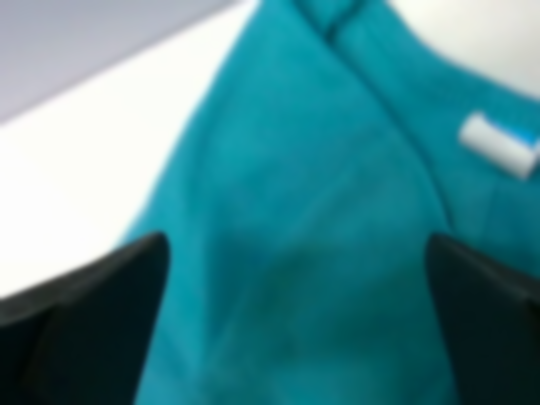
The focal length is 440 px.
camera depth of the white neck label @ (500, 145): 15 cm
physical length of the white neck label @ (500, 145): 3 cm
